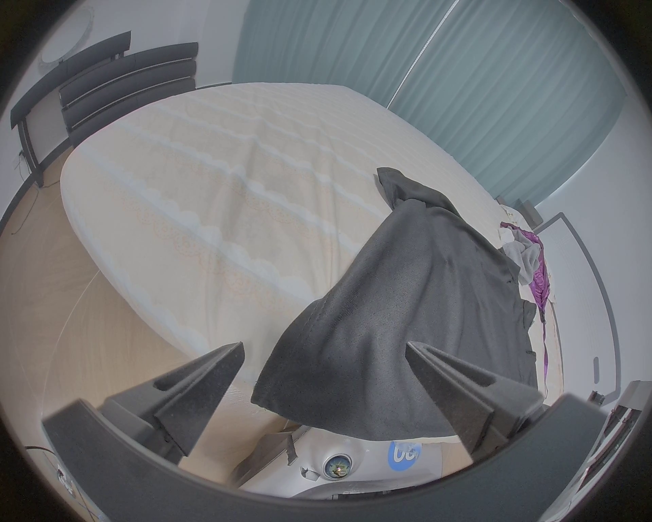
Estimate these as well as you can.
When you look at this picture and think about how far things are from the camera, which would you say is nearer, pixel (267, 419) or pixel (451, 205)?
Answer:
It's pixel (267, 419).
please estimate depth for pixel (162, 242)
(in centimetres)
Answer:
It's 11.4 cm away.
I'm trying to tell which is farther from the camera, pixel (202, 253) or pixel (228, 208).
Answer:
That's pixel (228, 208).
Are the camera and pixel (389, 210) less than 13 cm apart?
Answer:
No
how far is pixel (228, 208) from pixel (389, 210) in real life
(in centimetres)
Answer:
I'd say 21.3 cm.
Estimate the distance from the camera to pixel (250, 251). (in centimetres)
Answer:
14.2 cm or so.
how far is it pixel (267, 419) to pixel (162, 242)
(in centimetres)
Answer:
~16.4 cm
